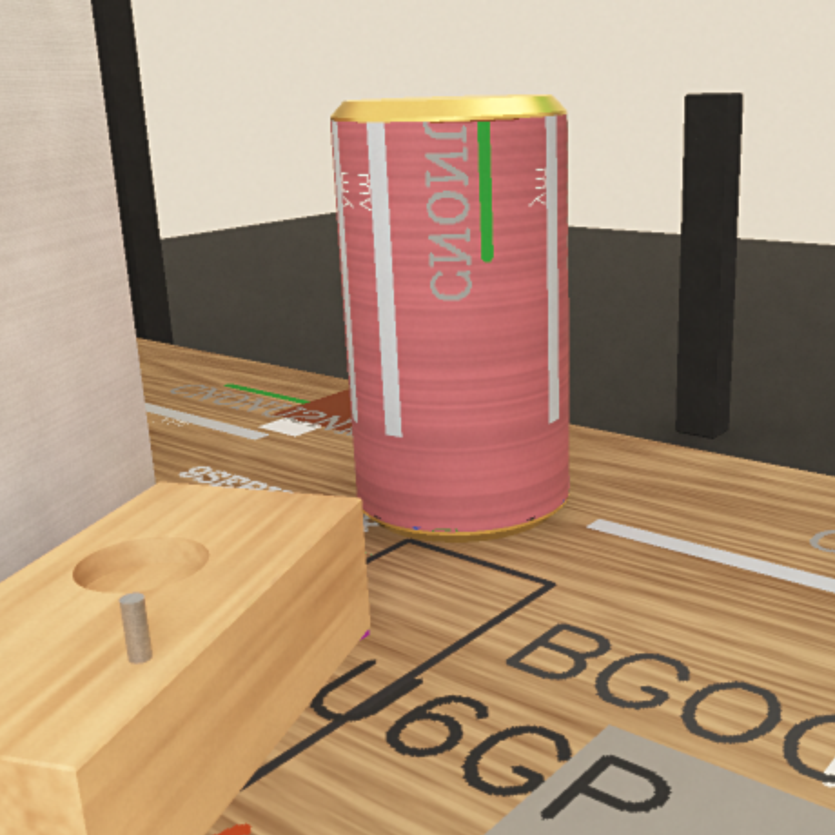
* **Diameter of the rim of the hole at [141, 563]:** 3 cm
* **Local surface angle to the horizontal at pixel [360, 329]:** 90°
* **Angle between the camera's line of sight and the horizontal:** 17°
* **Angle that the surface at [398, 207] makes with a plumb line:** 0°
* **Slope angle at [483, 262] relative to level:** 90°
